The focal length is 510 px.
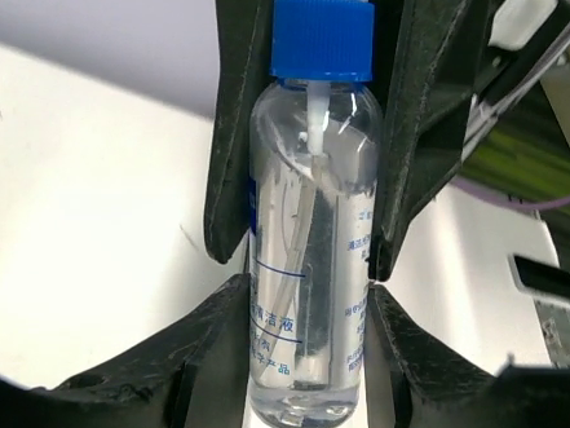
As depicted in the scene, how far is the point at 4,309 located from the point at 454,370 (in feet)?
1.759

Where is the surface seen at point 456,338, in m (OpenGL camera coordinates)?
(0.251, -0.181, -0.716)

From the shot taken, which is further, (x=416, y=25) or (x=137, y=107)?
(x=137, y=107)

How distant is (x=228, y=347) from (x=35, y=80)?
732 mm

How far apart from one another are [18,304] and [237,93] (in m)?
0.491

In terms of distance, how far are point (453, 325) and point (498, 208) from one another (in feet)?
1.104

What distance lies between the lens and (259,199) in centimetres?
11.6

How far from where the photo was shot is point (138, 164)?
0.694 m

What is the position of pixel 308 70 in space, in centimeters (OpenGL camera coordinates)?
(0.5, 3.0, -10.6)

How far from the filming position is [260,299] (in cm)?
11.7

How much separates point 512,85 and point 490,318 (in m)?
0.399

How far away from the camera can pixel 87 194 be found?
2.089ft

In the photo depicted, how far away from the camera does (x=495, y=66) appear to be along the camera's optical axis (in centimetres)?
48.4

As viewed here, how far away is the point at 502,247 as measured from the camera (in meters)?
0.888

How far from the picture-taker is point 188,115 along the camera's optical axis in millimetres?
788

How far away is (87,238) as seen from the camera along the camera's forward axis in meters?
0.600

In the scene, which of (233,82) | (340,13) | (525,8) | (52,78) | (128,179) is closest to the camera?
(340,13)

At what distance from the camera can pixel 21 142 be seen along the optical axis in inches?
25.47

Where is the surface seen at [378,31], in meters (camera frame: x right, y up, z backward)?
(0.030, 0.058, -0.162)

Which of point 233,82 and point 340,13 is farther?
point 233,82

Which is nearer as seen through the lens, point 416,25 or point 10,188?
point 416,25

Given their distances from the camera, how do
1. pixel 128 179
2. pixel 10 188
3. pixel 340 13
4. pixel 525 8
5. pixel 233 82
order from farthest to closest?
1. pixel 128 179
2. pixel 10 188
3. pixel 525 8
4. pixel 233 82
5. pixel 340 13

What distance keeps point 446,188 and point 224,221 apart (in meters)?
0.878
